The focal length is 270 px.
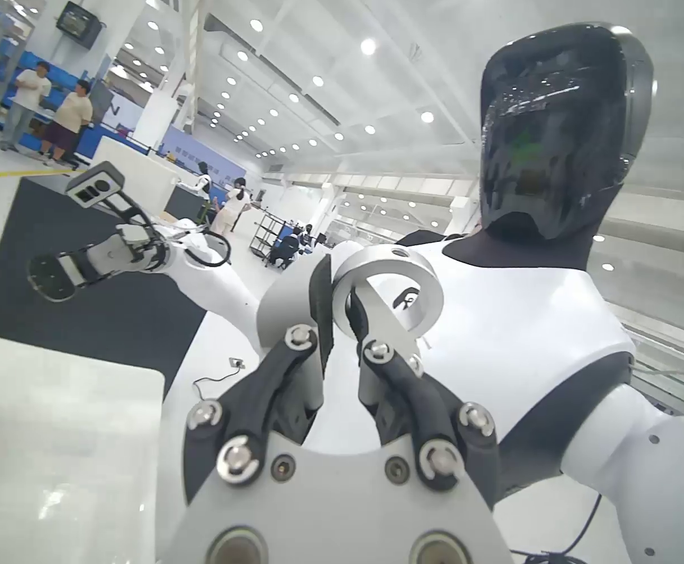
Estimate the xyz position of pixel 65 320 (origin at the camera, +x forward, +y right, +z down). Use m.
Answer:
(0.969, -1.077, 0.149)

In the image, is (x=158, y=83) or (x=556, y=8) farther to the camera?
(x=158, y=83)

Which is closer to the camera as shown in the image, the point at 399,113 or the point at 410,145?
the point at 399,113

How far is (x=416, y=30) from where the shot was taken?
13.676ft

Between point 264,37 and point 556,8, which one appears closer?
point 556,8

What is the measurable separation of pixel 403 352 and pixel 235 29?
27.350 ft

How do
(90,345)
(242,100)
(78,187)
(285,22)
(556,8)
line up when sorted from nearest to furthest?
(78,187), (90,345), (556,8), (285,22), (242,100)

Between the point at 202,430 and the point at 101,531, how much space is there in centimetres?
47.3

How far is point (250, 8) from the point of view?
16.355ft

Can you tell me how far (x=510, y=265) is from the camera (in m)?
0.30

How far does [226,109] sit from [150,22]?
7.704ft

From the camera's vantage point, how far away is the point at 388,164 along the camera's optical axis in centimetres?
739.0

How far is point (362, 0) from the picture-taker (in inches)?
155.78

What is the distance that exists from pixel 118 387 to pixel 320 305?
25.62 inches

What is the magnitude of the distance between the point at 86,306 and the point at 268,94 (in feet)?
25.92

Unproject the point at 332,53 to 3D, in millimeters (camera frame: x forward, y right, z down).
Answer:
(5227, -189, -4649)

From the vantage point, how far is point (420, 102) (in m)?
5.46

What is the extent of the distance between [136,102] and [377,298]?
8.50 meters

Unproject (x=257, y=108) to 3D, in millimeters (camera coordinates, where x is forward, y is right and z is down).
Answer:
(7317, -2373, -4885)

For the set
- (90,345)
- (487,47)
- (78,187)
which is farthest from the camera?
(487,47)

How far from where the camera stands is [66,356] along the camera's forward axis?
1.698 ft

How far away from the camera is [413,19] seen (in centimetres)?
404.2

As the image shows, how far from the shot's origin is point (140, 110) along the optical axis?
553.6 cm
